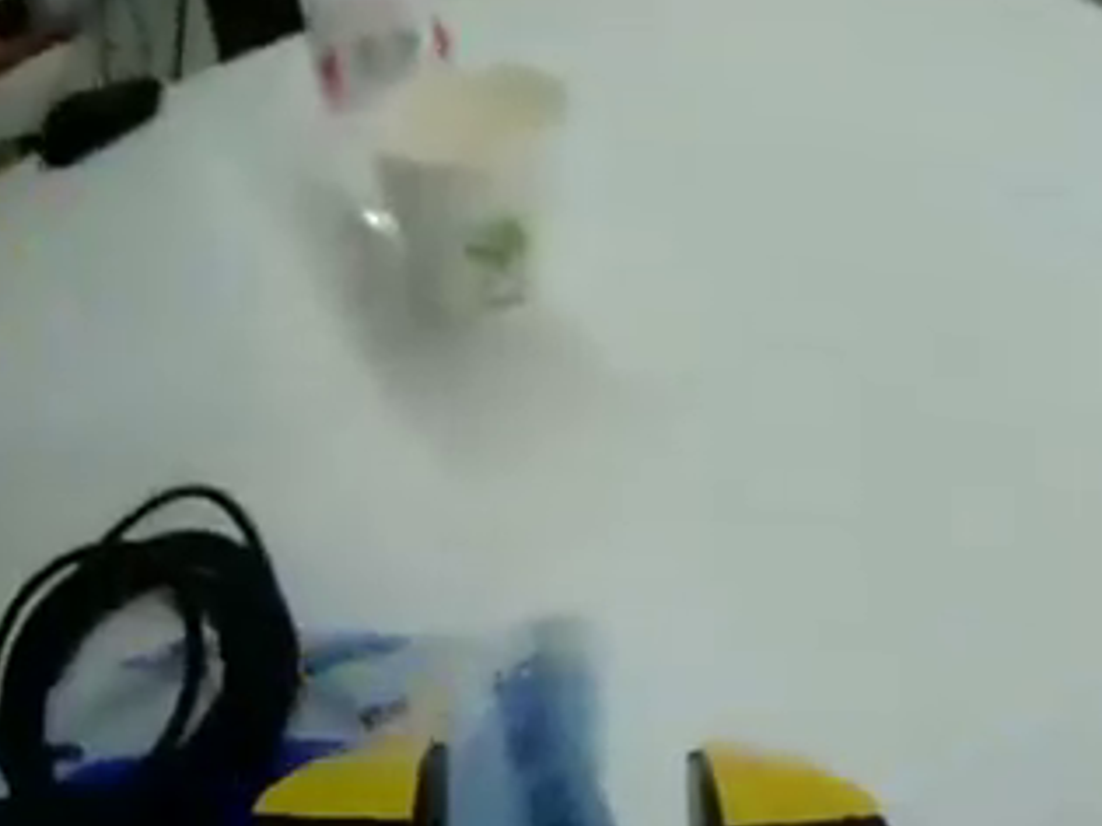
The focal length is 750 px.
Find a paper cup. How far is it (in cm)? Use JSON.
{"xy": [463, 134], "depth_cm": 21.9}
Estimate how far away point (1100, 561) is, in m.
0.192
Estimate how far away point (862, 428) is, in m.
0.233
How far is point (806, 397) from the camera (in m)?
0.243
